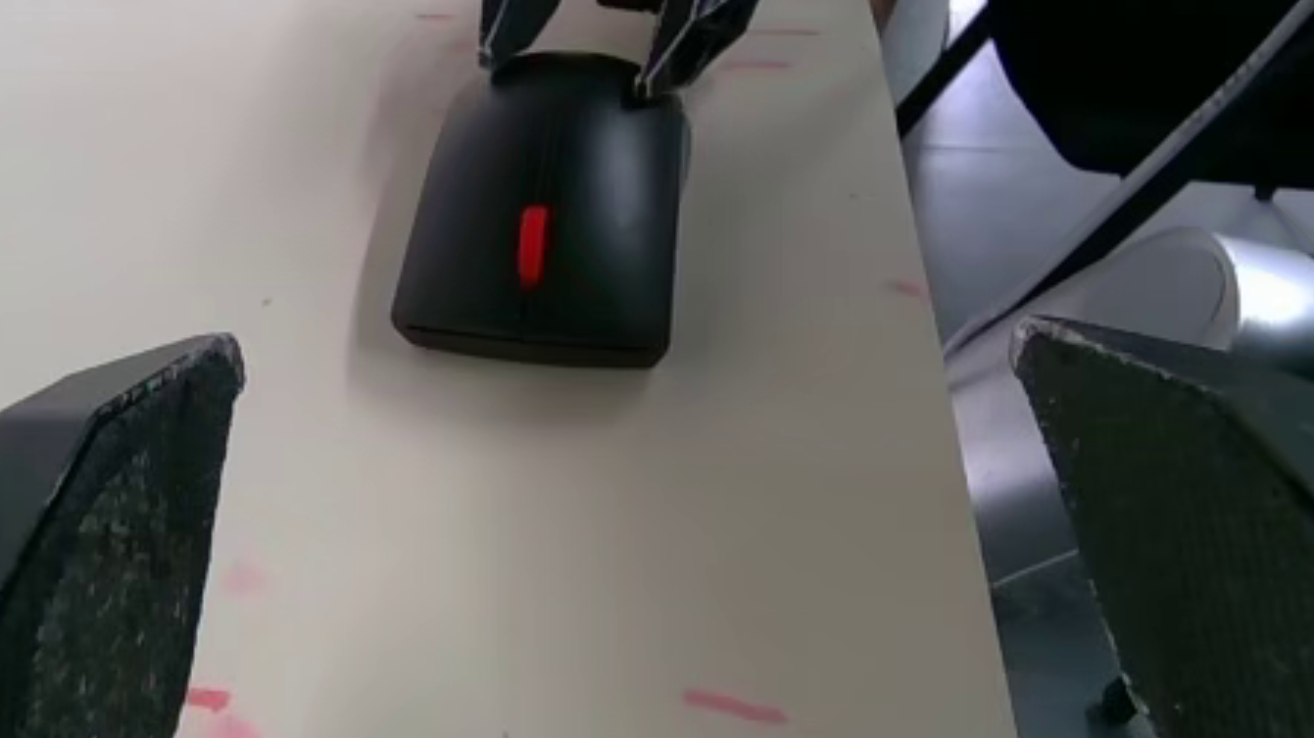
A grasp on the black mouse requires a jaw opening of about 0.06m.
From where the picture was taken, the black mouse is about 0.25m away.
